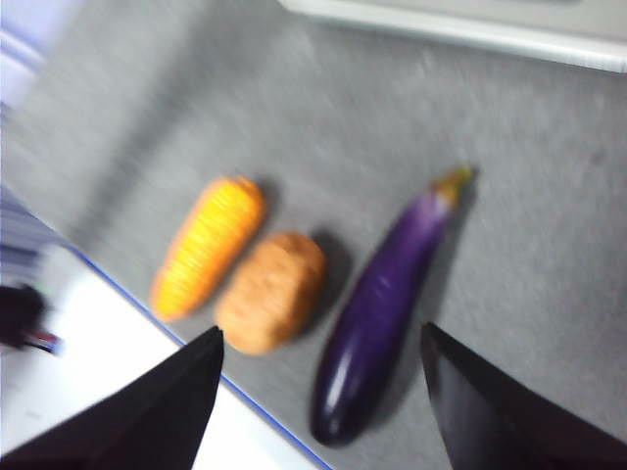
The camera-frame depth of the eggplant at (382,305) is 28 cm.
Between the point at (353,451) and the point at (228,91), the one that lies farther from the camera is the point at (228,91).
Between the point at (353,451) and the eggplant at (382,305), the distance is 11 cm.
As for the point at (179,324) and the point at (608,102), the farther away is the point at (179,324).
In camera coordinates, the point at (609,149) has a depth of 27 cm.
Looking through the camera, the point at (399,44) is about 36 cm away.
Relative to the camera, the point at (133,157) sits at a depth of 49 cm.
